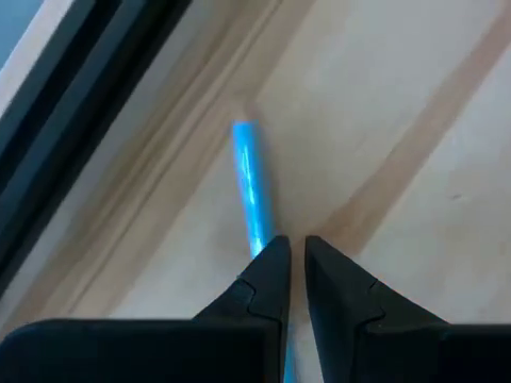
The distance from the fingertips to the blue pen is 0.026 meters.
